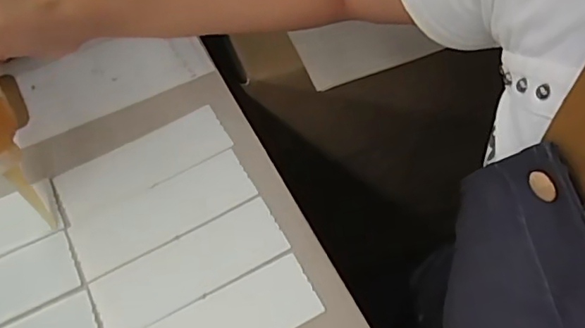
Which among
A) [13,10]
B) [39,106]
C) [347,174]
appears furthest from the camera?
[347,174]

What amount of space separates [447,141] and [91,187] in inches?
20.77

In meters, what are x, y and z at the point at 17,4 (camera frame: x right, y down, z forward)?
(-0.195, -0.113, 0.372)

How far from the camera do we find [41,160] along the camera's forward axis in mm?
446

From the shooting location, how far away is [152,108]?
1.570ft

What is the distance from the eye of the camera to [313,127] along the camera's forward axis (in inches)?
24.71

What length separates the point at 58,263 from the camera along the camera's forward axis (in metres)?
0.41

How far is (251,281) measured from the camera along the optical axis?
396 mm

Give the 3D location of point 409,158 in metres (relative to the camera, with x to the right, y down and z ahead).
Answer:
(0.173, -0.008, 0.776)

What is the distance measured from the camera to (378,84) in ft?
1.81

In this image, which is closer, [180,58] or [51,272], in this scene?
[51,272]

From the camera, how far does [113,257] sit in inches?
16.02

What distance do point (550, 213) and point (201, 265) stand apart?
0.846 feet

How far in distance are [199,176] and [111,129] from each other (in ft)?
0.30

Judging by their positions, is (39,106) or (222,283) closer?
(222,283)

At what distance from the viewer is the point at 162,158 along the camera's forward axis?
0.45 meters

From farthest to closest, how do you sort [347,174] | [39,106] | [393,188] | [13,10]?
[393,188] > [347,174] > [39,106] > [13,10]

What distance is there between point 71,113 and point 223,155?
0.16 m

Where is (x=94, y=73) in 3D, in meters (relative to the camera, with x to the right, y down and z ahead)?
(-0.190, -0.087, 0.503)

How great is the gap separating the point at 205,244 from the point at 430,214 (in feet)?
1.94

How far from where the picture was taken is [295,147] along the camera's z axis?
0.65 meters

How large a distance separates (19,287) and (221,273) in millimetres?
154

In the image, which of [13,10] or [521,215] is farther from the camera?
[13,10]
